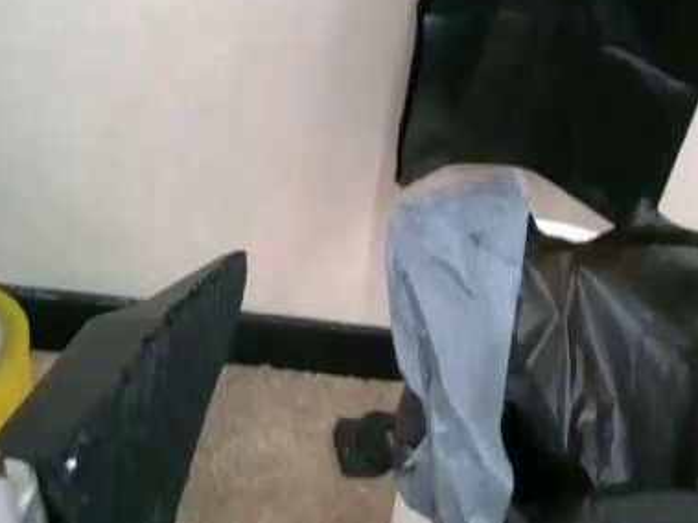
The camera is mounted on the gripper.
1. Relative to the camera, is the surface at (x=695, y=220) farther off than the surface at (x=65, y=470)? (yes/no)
yes
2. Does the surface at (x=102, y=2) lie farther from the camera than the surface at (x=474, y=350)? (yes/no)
yes
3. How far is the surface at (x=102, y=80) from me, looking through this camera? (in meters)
From where the picture was taken, the surface at (x=102, y=80) is about 0.526 m away.
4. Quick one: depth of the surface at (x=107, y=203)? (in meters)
The estimated depth of the surface at (x=107, y=203) from the camera is 0.571 m.
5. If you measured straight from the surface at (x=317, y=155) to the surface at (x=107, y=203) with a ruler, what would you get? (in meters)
The straight-line distance between the surface at (x=317, y=155) and the surface at (x=107, y=203) is 0.190 m.
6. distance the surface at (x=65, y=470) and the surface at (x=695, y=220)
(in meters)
A string stretched from the surface at (x=65, y=470) to the surface at (x=695, y=220) would measure 0.716 m.
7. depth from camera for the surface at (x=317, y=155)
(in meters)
The estimated depth of the surface at (x=317, y=155) from the camera is 0.569 m.
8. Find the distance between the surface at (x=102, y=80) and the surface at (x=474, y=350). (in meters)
In the real scene, the surface at (x=102, y=80) and the surface at (x=474, y=350) are separated by 0.431 m, point to point.
